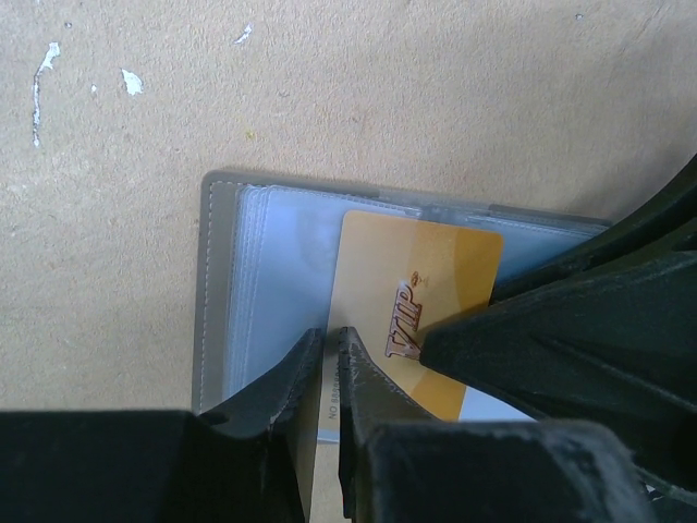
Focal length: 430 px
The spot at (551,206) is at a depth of 168 millimetres.
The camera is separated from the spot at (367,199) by 145 millimetres.
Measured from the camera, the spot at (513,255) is 155 millimetres away.
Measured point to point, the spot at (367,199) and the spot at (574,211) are 89 millimetres apart.
